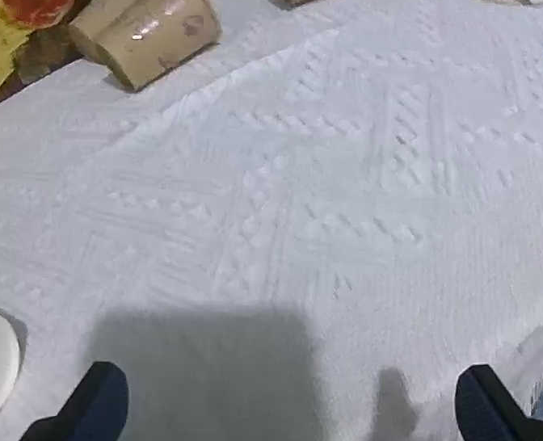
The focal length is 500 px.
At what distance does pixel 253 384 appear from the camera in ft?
0.586

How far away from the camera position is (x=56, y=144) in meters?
0.360

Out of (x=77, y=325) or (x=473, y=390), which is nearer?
(x=473, y=390)

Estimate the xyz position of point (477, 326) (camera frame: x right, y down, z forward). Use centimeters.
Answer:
(7.6, 3.9, 16.8)

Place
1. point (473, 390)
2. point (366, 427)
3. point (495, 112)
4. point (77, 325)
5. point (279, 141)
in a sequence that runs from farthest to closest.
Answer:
point (279, 141), point (495, 112), point (77, 325), point (366, 427), point (473, 390)

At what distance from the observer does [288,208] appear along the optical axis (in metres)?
0.237

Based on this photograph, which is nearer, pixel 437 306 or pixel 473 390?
pixel 473 390

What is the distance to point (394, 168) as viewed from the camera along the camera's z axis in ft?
0.774

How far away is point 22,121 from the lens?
1.391 feet

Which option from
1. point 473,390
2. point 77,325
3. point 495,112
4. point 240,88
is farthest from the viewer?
point 240,88

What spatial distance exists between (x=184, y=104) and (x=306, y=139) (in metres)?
0.109

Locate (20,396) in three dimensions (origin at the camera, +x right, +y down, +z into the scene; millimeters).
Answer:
(-119, 82, 201)

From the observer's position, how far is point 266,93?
0.318 metres

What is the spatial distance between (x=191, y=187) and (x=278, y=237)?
6.9 cm

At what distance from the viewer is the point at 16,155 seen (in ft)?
1.227

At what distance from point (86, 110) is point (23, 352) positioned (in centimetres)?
23.3

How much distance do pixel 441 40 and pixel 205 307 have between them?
0.236 m

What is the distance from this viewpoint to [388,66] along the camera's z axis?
0.302m

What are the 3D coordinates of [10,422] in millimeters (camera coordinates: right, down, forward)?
(-121, 92, 192)

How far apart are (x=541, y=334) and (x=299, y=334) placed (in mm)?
95

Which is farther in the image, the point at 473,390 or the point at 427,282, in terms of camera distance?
the point at 427,282

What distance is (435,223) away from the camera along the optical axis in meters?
0.206

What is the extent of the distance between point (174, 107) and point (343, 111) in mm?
124
